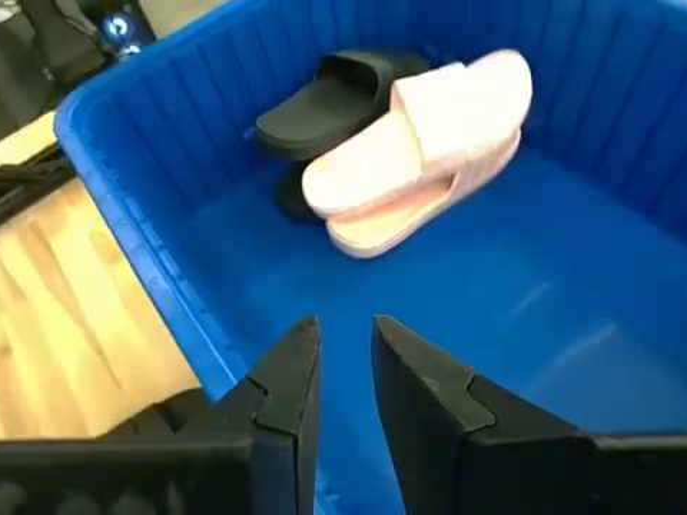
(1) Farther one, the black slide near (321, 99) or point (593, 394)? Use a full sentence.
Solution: From the camera's viewpoint, the farther of the black slide near (321, 99) and point (593, 394) is the black slide near (321, 99).
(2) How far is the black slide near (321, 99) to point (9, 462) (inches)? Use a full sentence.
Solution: Going straight from the black slide near (321, 99) to point (9, 462) covers 20.6 in.
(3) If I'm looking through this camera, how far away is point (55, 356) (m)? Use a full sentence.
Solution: The estimated depth of point (55, 356) from the camera is 0.508 m.
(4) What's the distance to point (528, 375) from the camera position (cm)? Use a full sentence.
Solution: Looking through the camera, point (528, 375) is about 43.2 cm away.
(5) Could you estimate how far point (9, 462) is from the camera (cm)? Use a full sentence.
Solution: From where the picture was taken, point (9, 462) is about 3.3 cm away.
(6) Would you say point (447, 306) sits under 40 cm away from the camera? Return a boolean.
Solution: False
